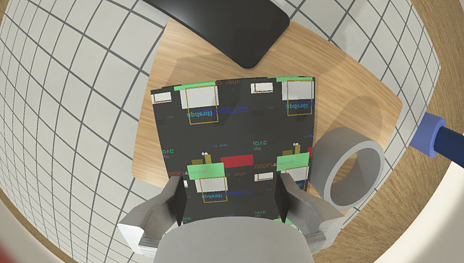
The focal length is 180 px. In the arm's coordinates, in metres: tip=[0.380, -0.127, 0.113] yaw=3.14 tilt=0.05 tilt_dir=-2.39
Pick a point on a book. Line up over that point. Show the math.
Book: at (236, 142)
Where the gripper would land: (227, 156)
Error right in the image ~ 0.009 m
Error up in the image ~ 0.014 m
Image right, in the arm's axes = (cos(yaw), sin(yaw)) = (cos(3.14), sin(3.14)) = (-1.000, 0.002)
Image up, in the arm's axes = (-sin(yaw), cos(yaw)) = (-0.002, -1.000)
Move = error right * image right + error up * image up = 0.009 * (-1.000, 0.002) + 0.014 * (-0.002, -1.000) = (-0.009, -0.014) m
Target = tip + move = (0.380, -0.127) + (-0.009, -0.014) = (0.371, -0.141) m
Distance to move = sqrt((-0.009)**2 + (-0.014)**2) = 0.017 m
Lined up already (within 0.02 m)? 0.017 < 0.02, so yes
